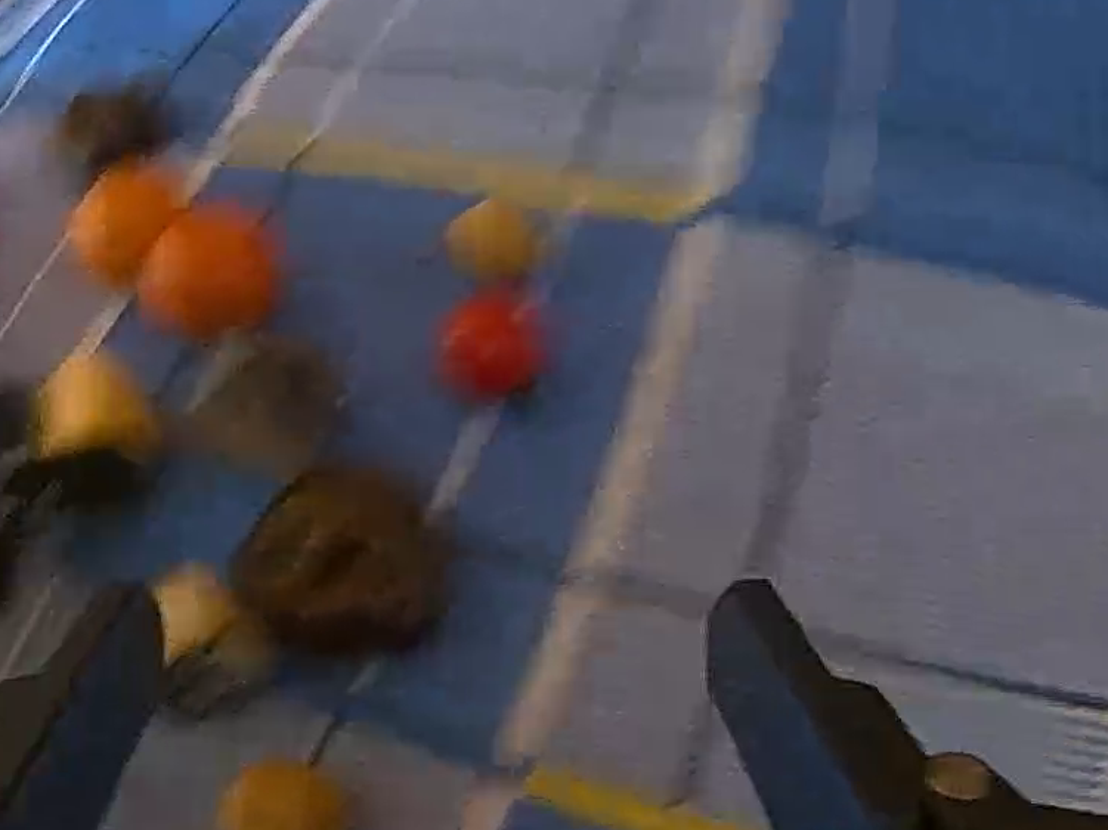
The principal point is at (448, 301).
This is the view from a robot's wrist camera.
Operator: Could you estimate the x, y, z coordinates of the yellow chunk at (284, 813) relative to the camera? I'd like them in m, and the axes are x right, y down, z forward.
Robot: (-0.030, 0.095, 0.164)
